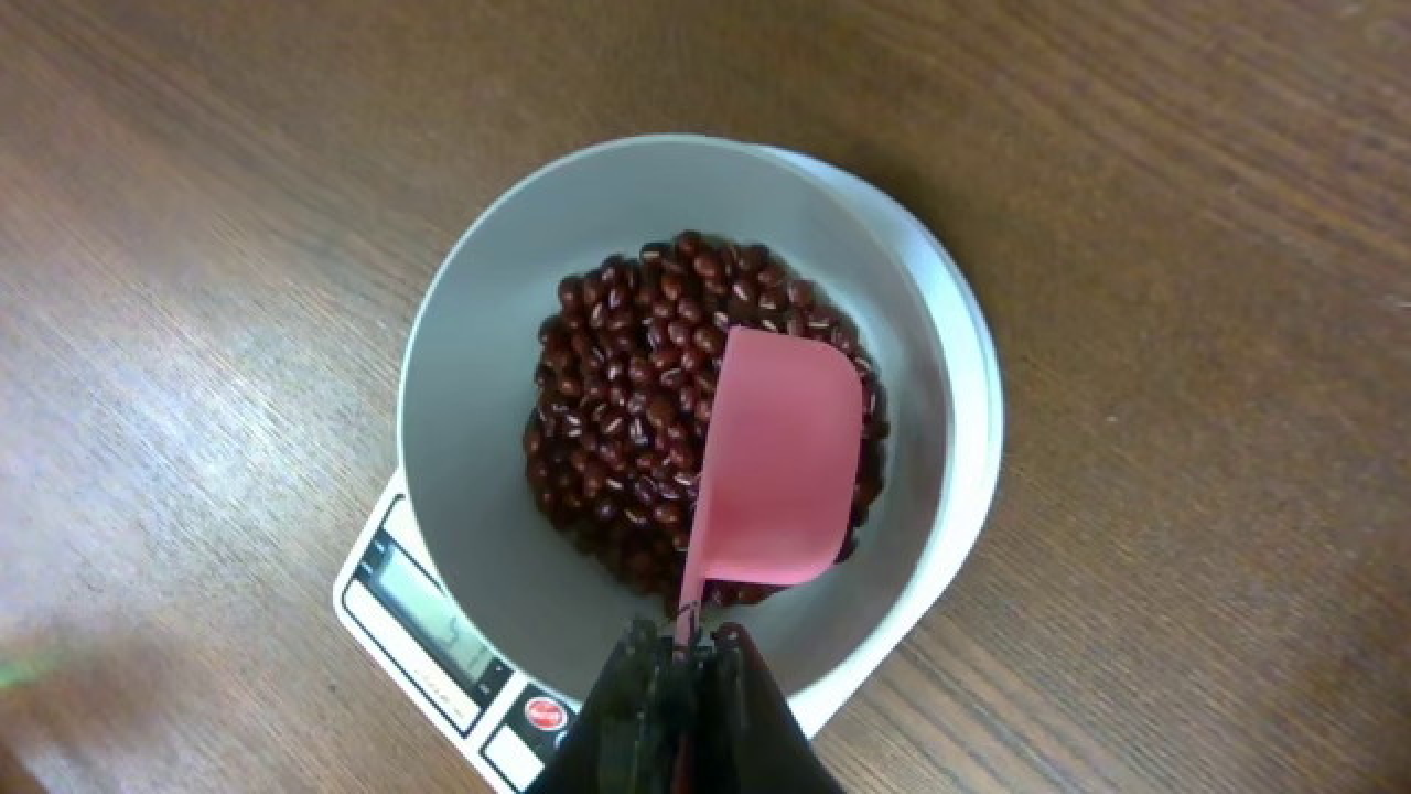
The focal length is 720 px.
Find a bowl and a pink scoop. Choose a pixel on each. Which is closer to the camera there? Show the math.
Bowl: pixel (640, 188), depth ~ 16.2 cm
Pink scoop: pixel (785, 411), depth ~ 12.3 cm
Compare the depths: 12.3 < 16.2
Closer: pink scoop
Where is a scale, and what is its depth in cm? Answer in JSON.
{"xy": [501, 717], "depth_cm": 23.4}
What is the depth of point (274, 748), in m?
0.285
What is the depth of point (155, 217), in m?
0.307
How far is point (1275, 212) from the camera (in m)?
0.189
